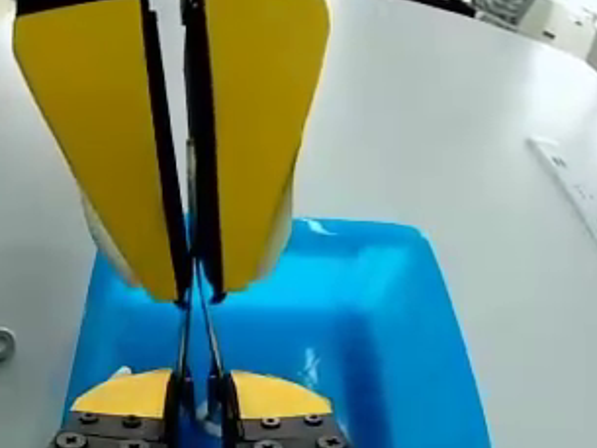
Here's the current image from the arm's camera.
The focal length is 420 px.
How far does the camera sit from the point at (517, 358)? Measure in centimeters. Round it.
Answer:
19
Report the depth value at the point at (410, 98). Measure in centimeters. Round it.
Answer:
36
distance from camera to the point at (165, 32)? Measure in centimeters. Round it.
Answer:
37
